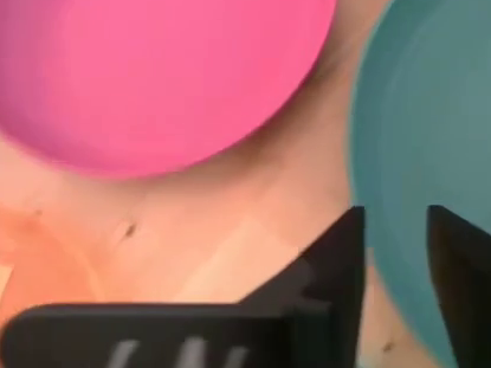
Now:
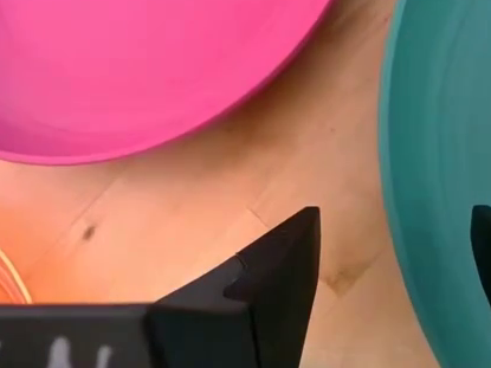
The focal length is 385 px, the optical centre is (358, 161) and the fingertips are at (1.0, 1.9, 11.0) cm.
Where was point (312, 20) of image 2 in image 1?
[301, 76]
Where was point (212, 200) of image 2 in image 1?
[224, 206]
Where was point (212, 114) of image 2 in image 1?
[230, 141]
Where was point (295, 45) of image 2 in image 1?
[291, 90]
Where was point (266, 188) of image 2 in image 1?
[264, 197]
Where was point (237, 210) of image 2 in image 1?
[243, 213]
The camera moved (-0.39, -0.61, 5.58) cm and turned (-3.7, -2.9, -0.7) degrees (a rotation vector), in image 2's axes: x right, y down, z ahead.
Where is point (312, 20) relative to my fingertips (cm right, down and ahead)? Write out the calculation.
In image 1: (301, 76)
Lens distortion: small
Without the rotation = (301, 76) rotated by (3.7, 2.9, 0.7) degrees = (321, 50)
Disparity in y = 50 - 20 = 30 px
Pixels from centre = 50 - 161 = -111 px
Depth = (focal length * move down - pixels from centre * move ahead) / disparity = (385 * (-0.61) - (-111) * 5.58) / 30 = (-234.85 - (-619.38)) / 30 = 384.53 / 30 = 12.8 cm
Right of the camera = (x - centre x) * depth / focal length = (312 - 358) * 12.8 / 385 = -1.5 cm
Down from the camera = (y - centre y) * depth / focal length = (20 - 161) * 12.8 / 385 = -4.7 cm
From the fingertips = (right, down, depth) - fingertips = (-1.5, -4.7, 12.8) - (1.0, 1.9, 11.0) = (-2.5, -6.6, 1.8) cm
If I closed now, would that point be between the fingertips? no
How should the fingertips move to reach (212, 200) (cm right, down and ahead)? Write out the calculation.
In image 1: (224, 206)
Lens distortion: small
Without the rotation = (224, 206) rotated by (3.7, 2.9, 0.7) degrees = (246, 179)
Disparity in x = 246 - 212 = 34 px
Pixels from centre = 246 - 358 = -112 px
Depth = (focal length * move right - pixels from centre * move ahead) / disparity = (385 * (-0.39) - (-112) * 5.58) / 34 = (-150.15 - (-624.96)) / 34 = 474.81 / 34 = 14.0 cm
Right of the camera = (x - centre x) * depth / focal length = (212 - 358) * 14.0 / 385 = -5.3 cm
Down from the camera = (y - centre y) * depth / focal length = (200 - 161) * 14.0 / 385 = 1.4 cm
From the fingertips = (right, down, depth) - fingertips = (-5.3, 1.4, 14.0) - (1.0, 1.9, 11.0) = (-6.3, -0.5, 3.0) cm
If I closed now, would that point be between the fingertips? no
